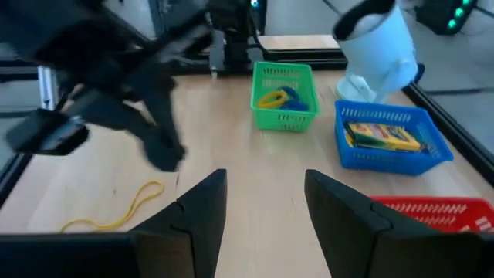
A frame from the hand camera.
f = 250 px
**Question:** Which side of the blue basket at (409, 163) would you tap to send it toward the middle of the picture, left or right?
**Answer:** right

**Question:** Counting pixel columns from the left edge, does the red basket at (453, 215) come after the middle column?
**Answer:** yes

**Question:** In an unaltered print of this photo, which half, right or left, should you tell a friend to check for the blue basket at (409, 163)?
**Answer:** right

